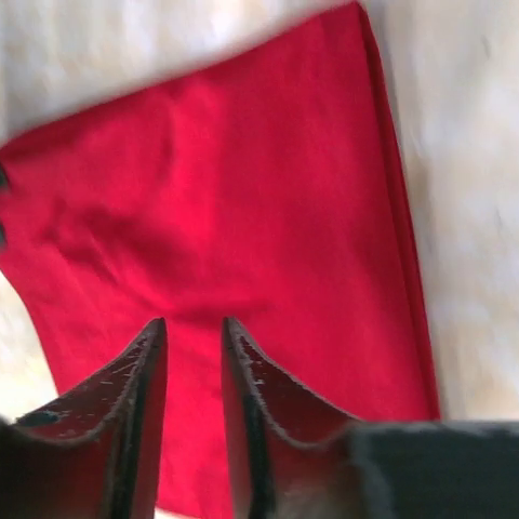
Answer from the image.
Q: How deep is the cloth at pixel (201, 204) relative to the fingertips, in the gripper's pointing direction?
A: 7.7 centimetres
Q: how far sideways is the cloth at pixel (201, 204) from the tool tip
A: 0.2 centimetres to the right
